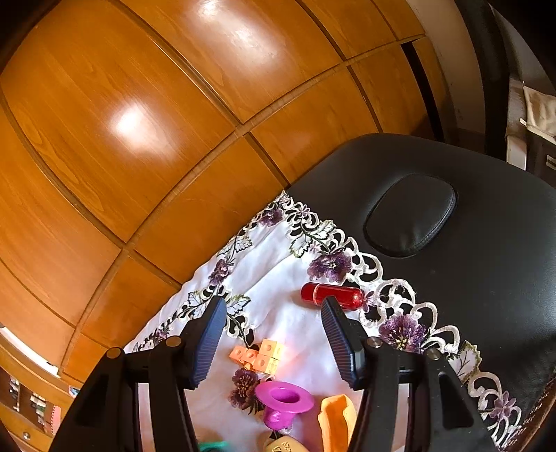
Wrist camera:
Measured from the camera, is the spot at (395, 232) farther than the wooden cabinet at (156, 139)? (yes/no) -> no
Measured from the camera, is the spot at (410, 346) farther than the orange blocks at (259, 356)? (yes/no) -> no
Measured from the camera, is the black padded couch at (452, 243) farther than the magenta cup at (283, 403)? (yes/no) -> yes
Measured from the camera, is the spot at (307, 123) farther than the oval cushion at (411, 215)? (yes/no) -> yes
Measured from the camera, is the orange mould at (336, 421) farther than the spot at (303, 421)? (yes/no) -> no
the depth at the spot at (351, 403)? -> 136 mm
